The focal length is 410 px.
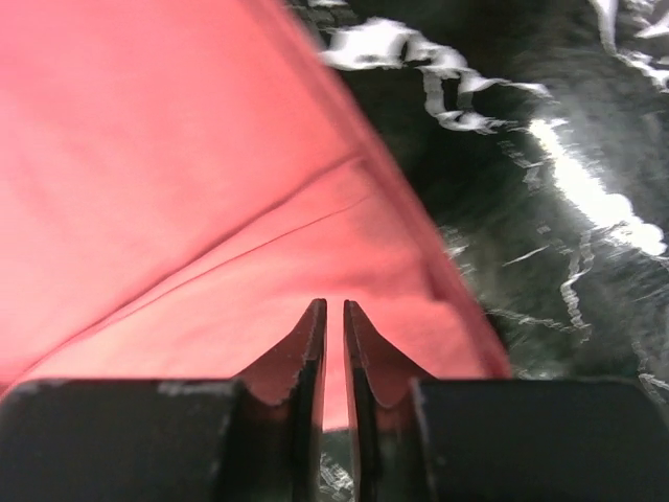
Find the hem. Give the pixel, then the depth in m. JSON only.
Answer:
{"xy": [209, 241], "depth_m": 0.200}

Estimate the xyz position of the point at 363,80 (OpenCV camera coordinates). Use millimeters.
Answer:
(9, -62, 143)

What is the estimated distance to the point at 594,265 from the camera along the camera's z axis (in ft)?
0.486

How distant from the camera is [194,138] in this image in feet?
0.571

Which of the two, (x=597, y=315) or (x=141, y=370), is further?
(x=141, y=370)

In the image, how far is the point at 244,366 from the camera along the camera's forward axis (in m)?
0.238

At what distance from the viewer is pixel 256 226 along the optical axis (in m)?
0.185

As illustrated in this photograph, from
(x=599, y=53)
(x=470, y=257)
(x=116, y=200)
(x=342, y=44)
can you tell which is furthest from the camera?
(x=116, y=200)

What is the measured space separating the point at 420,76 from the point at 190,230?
128mm

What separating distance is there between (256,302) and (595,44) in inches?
6.74

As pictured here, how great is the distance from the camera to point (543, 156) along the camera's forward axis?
0.448ft

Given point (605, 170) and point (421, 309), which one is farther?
point (421, 309)

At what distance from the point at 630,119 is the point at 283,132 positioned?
0.117 meters

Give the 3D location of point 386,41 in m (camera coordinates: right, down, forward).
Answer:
(0.016, -0.071, 0.135)

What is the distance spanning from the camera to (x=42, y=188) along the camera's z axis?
22.3cm

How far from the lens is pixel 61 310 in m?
0.275

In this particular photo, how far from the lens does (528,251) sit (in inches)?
6.05

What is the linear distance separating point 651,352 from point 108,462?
18.9cm
